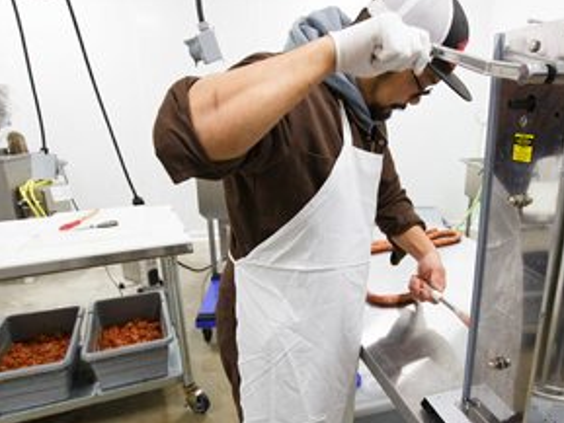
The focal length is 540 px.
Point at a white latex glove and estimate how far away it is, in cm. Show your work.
Location: (381, 47)
Endpoints: (334, 49), (430, 45)
Apparent size = √((430 − 334)² + (49 − 45)²) = 96 px
Real size ≈ 16.0 cm
Depth = focal length × real size / apparent size = 540 × 16.0 / 96 = 90.0 cm
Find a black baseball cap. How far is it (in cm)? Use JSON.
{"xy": [428, 18], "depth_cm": 108.3}
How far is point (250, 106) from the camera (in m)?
0.894
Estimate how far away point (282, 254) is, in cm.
118.3
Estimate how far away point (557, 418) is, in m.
0.934
